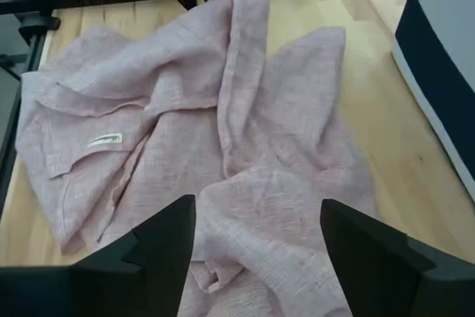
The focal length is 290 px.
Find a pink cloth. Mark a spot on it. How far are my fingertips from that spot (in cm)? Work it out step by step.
Where the fingertips would meet: pixel (261, 209), depth ≈ 10.9 cm
Pink cloth: pixel (164, 117), depth ≈ 30.3 cm
Ahead = object depth − fingertip depth = 30.3 − 10.9 = 19.4 cm
Right of the fingertips ≈ -8.4 cm
Down from the fingertips ≈ -6.4 cm
Total distance = √(ahead² + right² + down²) = √(19.4² + (-8.4)² + (-6.4)²) = 22.1 cm
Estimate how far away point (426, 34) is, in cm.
32.9
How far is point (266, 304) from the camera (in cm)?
24.4
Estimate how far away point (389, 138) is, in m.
0.35
